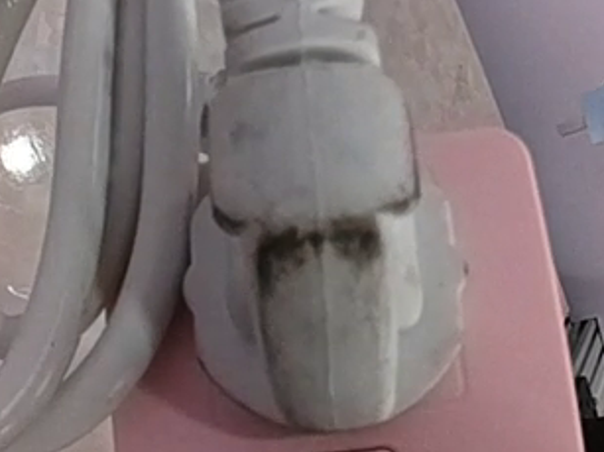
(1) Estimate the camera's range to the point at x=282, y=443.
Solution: about 80 millimeters
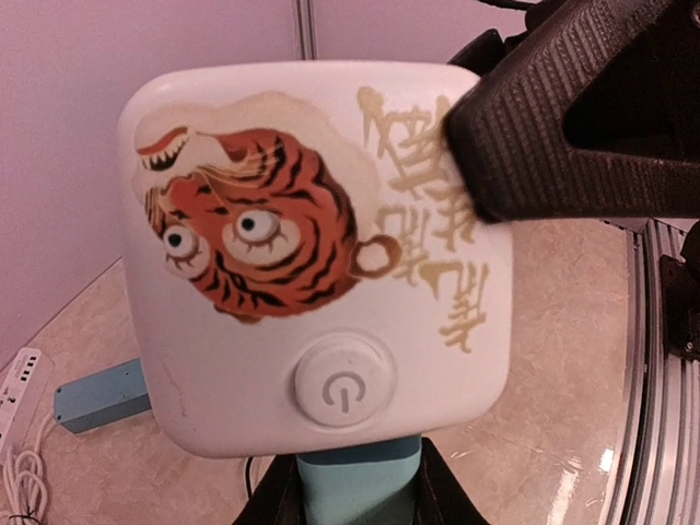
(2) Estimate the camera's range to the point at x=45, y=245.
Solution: about 415 millimeters
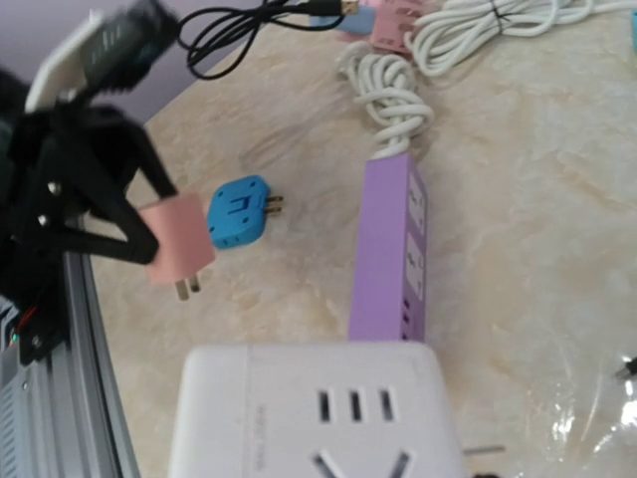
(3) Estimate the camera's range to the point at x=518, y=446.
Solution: about 249 millimeters
